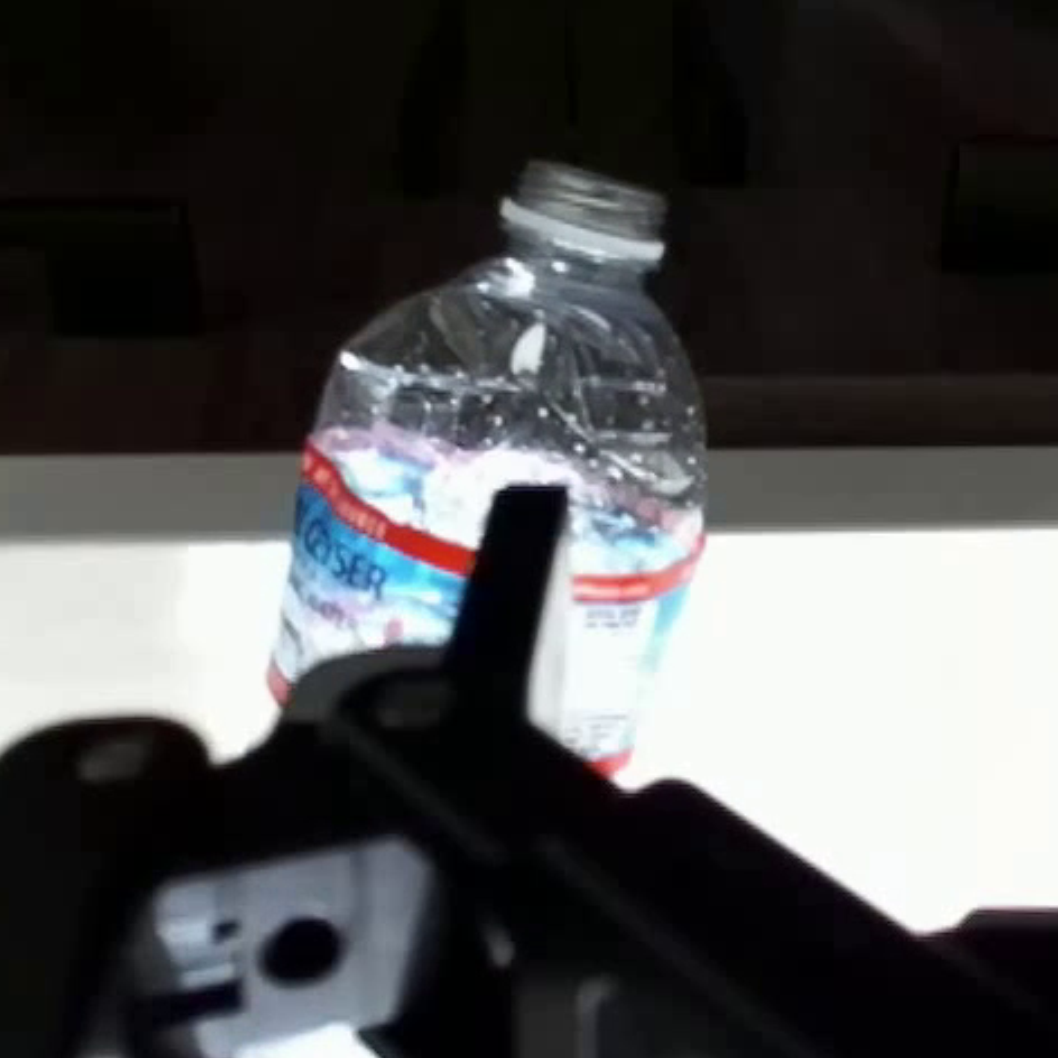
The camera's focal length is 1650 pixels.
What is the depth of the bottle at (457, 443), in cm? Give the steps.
Physical size ≈ 6.7 cm
Endpoints: (316, 414), (705, 494)
Apparent size = sqrt((705 - 316)^2 + (494 - 414)^2) = 397 px
Distance = focal length * physical size / apparent size = 1650 * 6.7 / 397 = 27.8 cm
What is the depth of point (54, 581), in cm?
31.6
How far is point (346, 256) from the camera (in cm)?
47.9
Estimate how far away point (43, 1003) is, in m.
0.09
